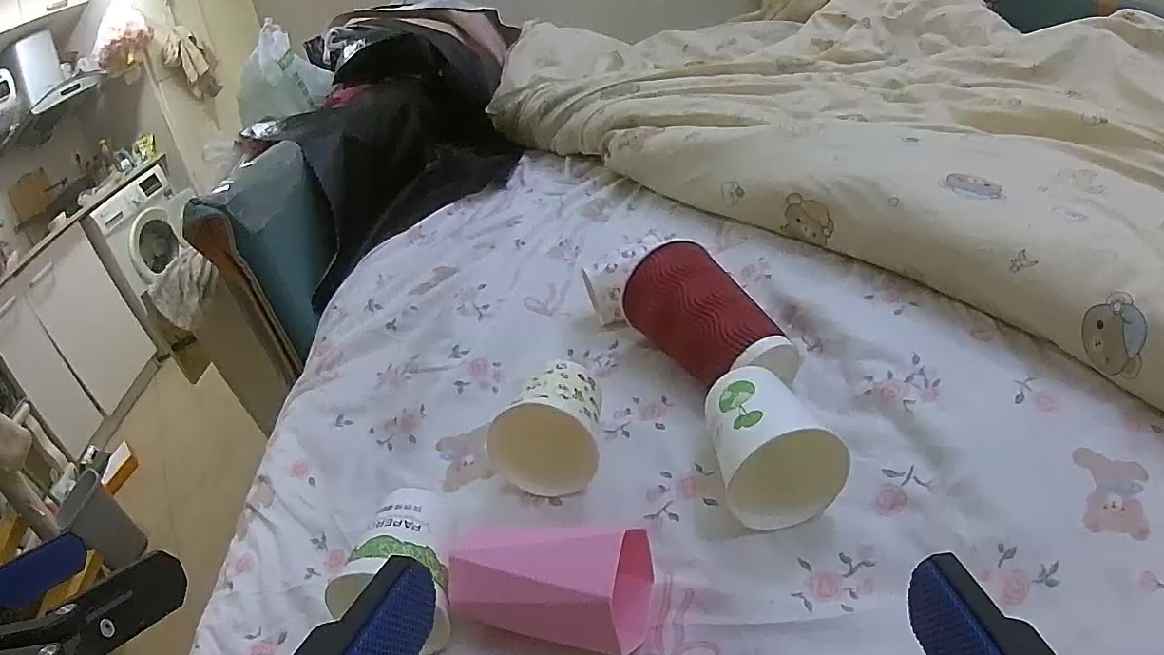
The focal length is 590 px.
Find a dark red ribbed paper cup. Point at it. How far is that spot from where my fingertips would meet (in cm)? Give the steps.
Where the fingertips would meet: at (675, 556), depth ≈ 12.9 cm
Dark red ribbed paper cup: at (686, 305), depth ≈ 40.3 cm
Forward = object depth − fingertip depth = 40.3 − 12.9 = 27.4 cm
Right of the fingertips ≈ 1.0 cm
Down from the fingertips ≈ -9.8 cm
Distance = √(forward² + right² + down²) = √(27.4² + 1.0² + (-9.8)²) = 29.1 cm
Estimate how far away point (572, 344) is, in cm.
48.3
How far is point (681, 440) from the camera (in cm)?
37.9
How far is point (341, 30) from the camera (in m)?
1.01
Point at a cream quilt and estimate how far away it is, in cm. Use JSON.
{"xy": [1098, 184], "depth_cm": 39.5}
